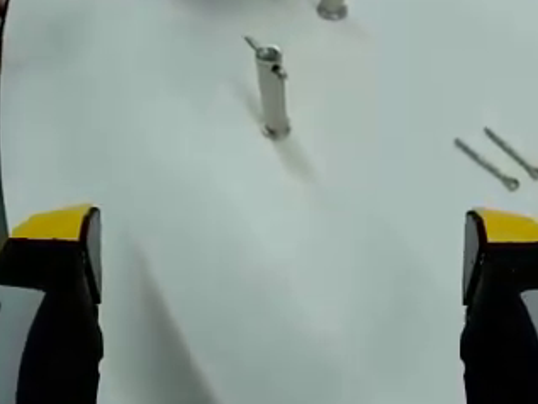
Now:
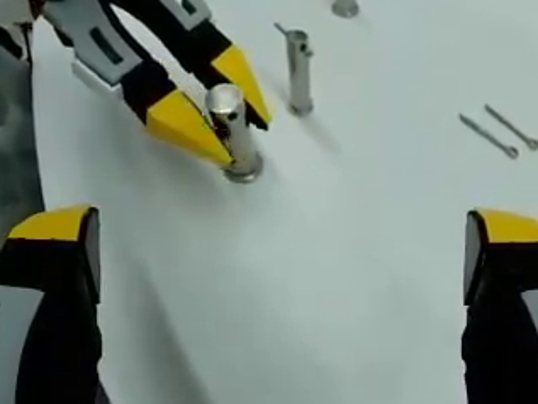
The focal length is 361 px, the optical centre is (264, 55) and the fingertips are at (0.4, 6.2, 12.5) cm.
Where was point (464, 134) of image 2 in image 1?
[460, 162]
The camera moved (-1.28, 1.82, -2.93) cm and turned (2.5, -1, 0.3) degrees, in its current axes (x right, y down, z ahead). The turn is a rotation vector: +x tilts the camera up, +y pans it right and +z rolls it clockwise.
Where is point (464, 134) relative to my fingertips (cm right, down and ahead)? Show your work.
Same point in image 1: (460, 162)
Lens distortion: too large to triangulate
Depth ≈ 21.3 cm
Right of the camera ≈ 13.5 cm
Down from the camera ≈ 5.4 cm
Offset = (right, down, depth) - fingertips = (13.5, 5.4, 21.3) - (0.4, 6.2, 12.5) = (13.1, -0.8, 8.8) cm
Would the fingertips close on that exact spot? no
